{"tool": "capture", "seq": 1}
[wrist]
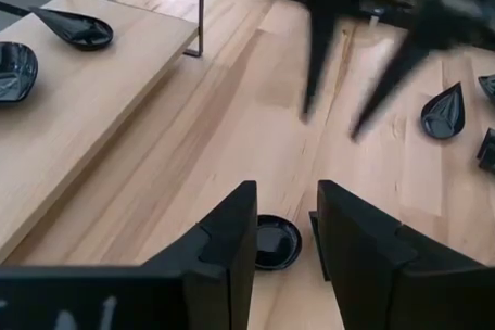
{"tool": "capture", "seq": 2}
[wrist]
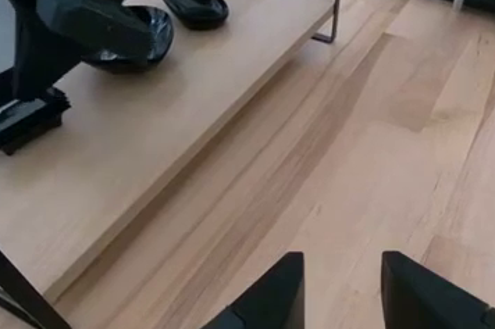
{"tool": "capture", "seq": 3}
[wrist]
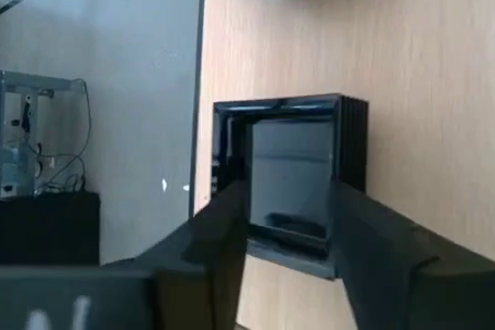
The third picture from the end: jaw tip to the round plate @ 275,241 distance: 20.0 cm
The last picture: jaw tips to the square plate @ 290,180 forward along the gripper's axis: 2.0 cm
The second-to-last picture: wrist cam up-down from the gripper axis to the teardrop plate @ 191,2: up: 8.5 cm
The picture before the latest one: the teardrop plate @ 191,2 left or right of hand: left
